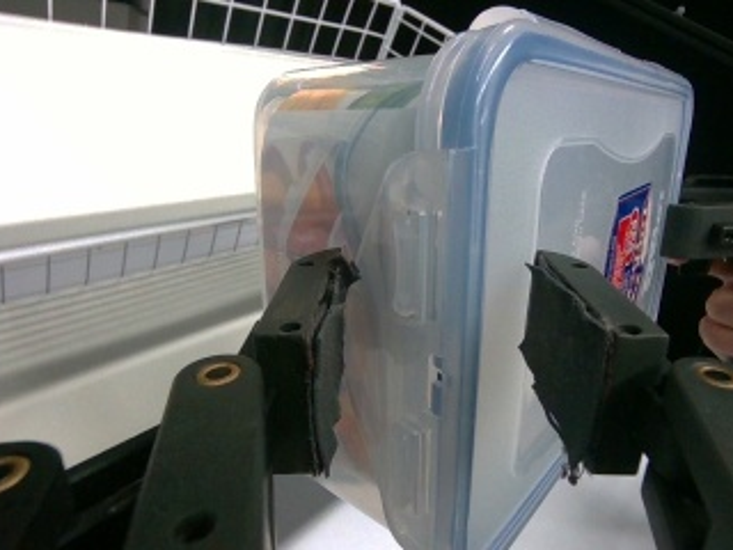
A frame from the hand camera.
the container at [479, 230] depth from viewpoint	4 inches
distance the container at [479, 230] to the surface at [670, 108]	7 inches
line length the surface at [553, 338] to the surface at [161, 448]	3 inches
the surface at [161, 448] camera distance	2 inches
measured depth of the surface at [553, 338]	4 inches
